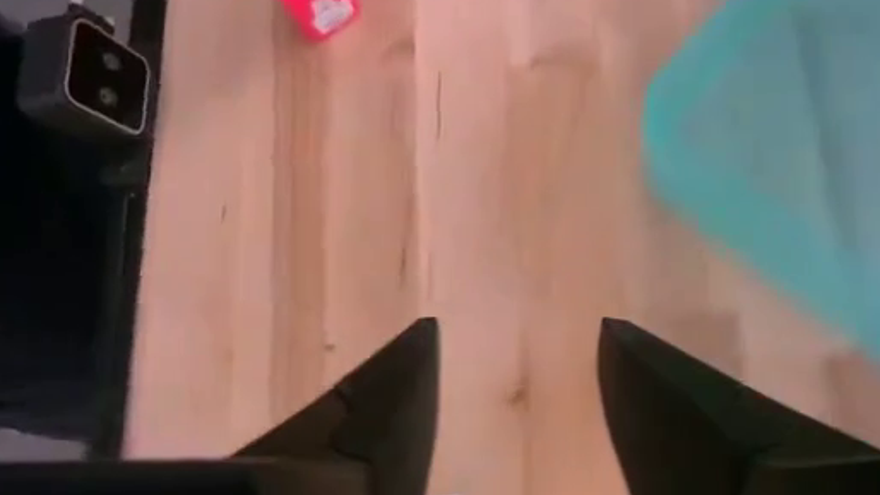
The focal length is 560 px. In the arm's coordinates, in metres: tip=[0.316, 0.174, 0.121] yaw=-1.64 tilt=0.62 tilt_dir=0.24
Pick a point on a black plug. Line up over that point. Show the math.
Black plug: at (86, 74)
Where the gripper would land: (566, 366)
Error right in the image ≈ -0.209 m
Error up in the image ≈ 0.129 m
Image right, in the arm's axes = (cos(yaw), sin(yaw)) = (cos(-1.64), sin(-1.64)) = (-0.069, -0.998)
Image up, in the arm's axes = (-sin(yaw), cos(yaw)) = (0.998, -0.069)
Move = error right × image right + error up × image up = -0.209 × (-0.069, -0.998) + 0.129 × (0.998, -0.069) = (0.143, 0.200) m
Goal = tip + move = (0.316, 0.174) + (0.143, 0.200) = (0.459, 0.374) m
Length of the move = √(0.143² + 0.200²) = 0.246 m
Already lined up (within 0.02 m)? 0.246 ≥ 0.02, so no
